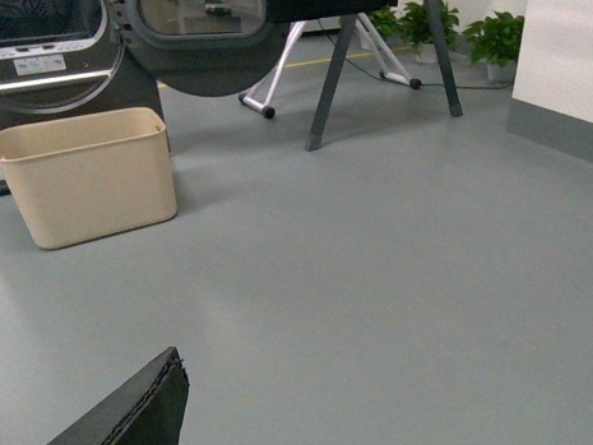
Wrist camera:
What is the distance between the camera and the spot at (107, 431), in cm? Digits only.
7.6
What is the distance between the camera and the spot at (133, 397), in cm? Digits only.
8.4
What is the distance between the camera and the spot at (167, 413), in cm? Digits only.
9.2
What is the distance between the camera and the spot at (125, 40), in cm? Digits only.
143.7
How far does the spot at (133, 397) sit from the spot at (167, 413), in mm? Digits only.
10
